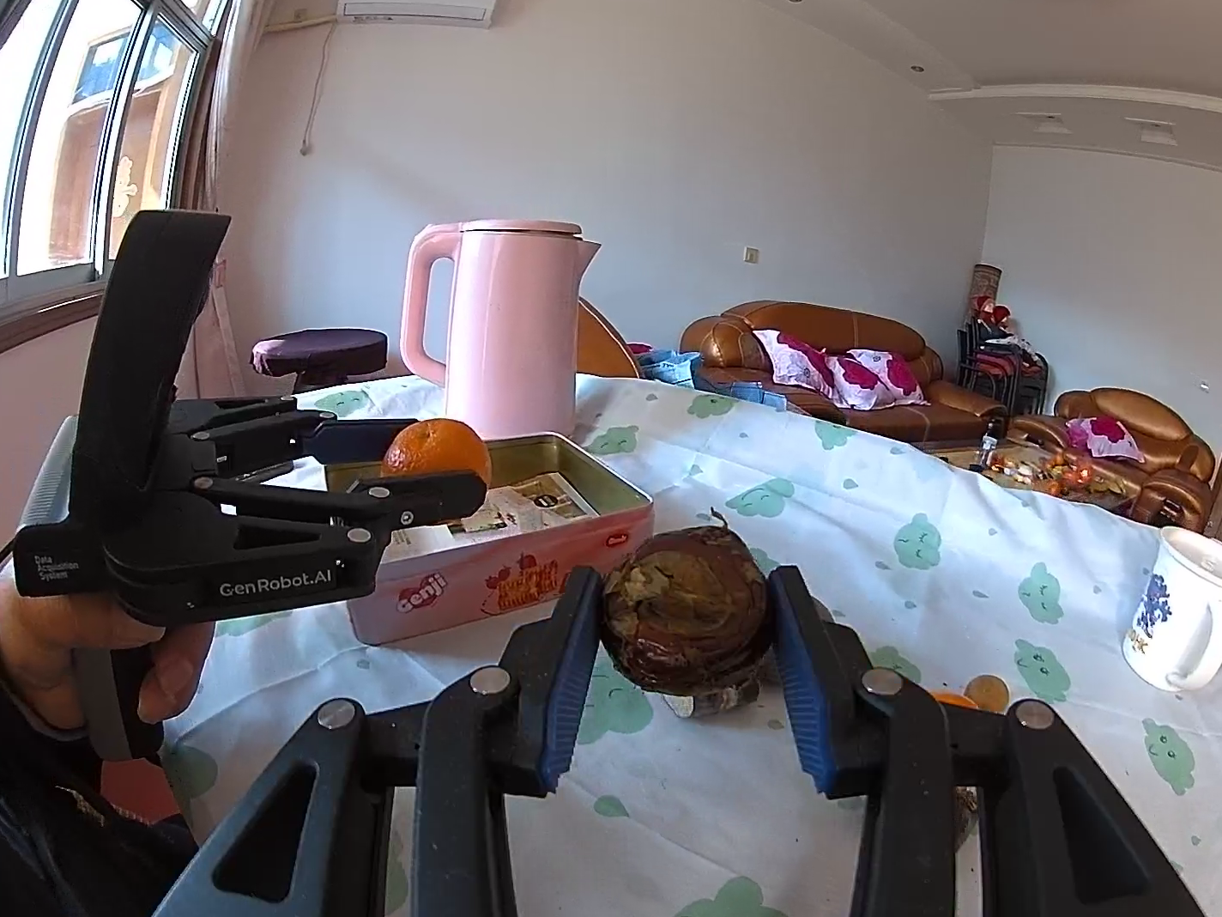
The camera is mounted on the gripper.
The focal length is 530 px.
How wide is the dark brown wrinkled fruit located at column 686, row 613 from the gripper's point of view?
About 3.5 cm across.
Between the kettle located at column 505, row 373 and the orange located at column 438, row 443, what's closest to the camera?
It's the orange.
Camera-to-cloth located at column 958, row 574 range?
Somewhere near 37.6 cm.
